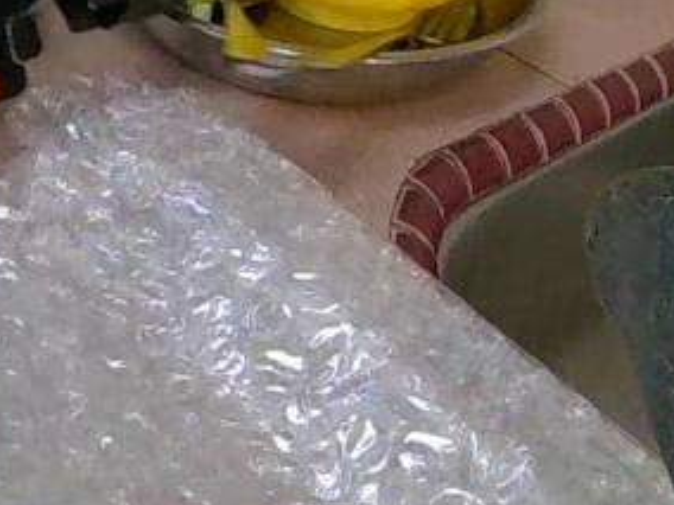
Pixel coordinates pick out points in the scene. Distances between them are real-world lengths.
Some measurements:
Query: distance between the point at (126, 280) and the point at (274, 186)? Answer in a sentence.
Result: The point at (274, 186) lies at a distance from the point at (126, 280) of about 0.040 m.
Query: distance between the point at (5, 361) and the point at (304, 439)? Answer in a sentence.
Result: The point at (304, 439) lies at a distance from the point at (5, 361) of about 0.057 m.
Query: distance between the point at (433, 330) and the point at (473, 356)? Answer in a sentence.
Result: The point at (473, 356) lies at a distance from the point at (433, 330) of about 0.009 m.
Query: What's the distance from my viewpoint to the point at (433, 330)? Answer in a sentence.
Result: Measured from the camera, the point at (433, 330) is 0.186 m away.
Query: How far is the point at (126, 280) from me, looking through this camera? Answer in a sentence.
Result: The point at (126, 280) appears at a camera distance of 0.188 m.
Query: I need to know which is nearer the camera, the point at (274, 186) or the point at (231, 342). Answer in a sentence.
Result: Between the point at (274, 186) and the point at (231, 342), the lens is nearest to the point at (231, 342).
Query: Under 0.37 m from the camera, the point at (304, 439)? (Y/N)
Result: Y
